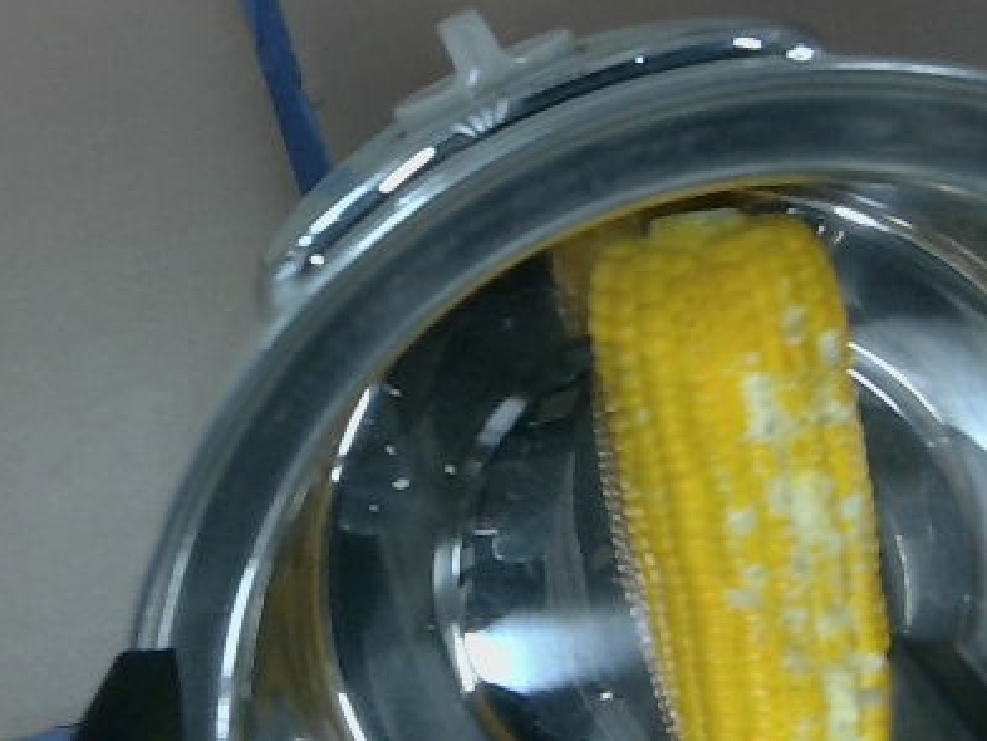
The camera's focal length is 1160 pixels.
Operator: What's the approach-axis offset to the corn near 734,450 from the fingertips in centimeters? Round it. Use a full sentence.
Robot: The corn near 734,450 lies ahead of the gripper tips, along the gripper axis, by 7cm.
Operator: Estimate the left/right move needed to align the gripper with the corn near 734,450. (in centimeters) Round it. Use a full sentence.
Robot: Relative to the jaws, the side-to-side position of the corn near 734,450 is 5cm to the right.
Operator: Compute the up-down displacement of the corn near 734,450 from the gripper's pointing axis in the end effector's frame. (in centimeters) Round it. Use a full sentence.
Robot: In the gripper frame, the vertical correction needed to align with the corn near 734,450 is 1cm up.
